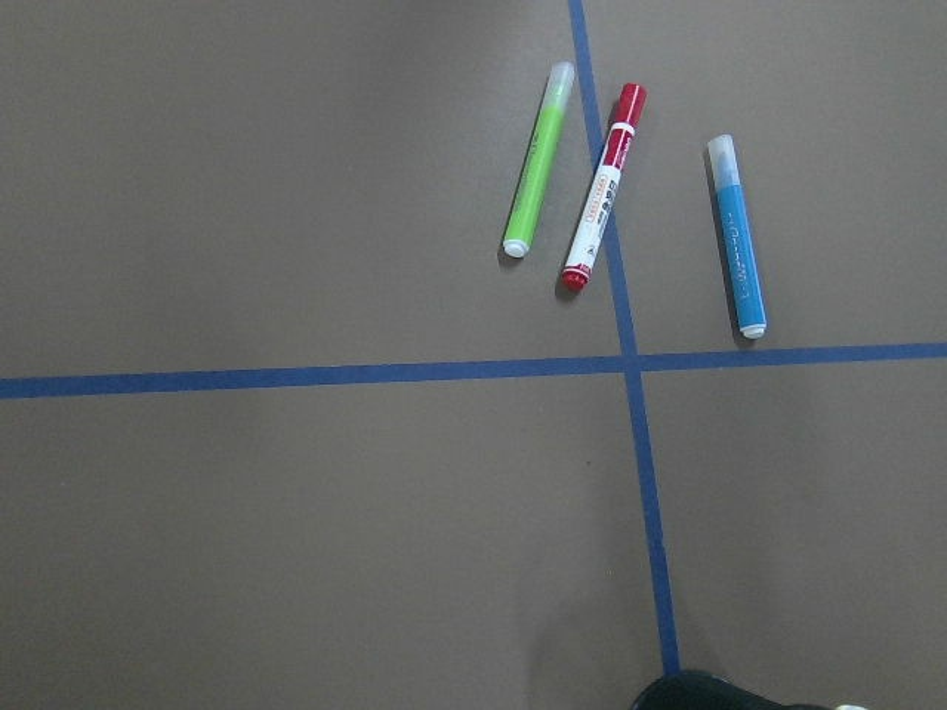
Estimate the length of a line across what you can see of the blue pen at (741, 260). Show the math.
Physical size ≈ 13.4 cm
Edges: (719, 137), (755, 338)
Apparent size = √((755 - 719)² + (338 - 137)²) = 204 px
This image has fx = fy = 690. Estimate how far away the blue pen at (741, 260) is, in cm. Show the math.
Distance from the camera = focal length × physical size / apparent size = 690 × 13.4 / 204 = 45.3 cm
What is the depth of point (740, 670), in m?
0.377
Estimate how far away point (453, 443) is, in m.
0.375
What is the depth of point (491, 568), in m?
0.363
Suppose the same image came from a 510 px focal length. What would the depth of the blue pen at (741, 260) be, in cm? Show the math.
Distance from the camera = focal length × physical size / apparent size = 510 × 13.4 / 204 = 33.5 cm
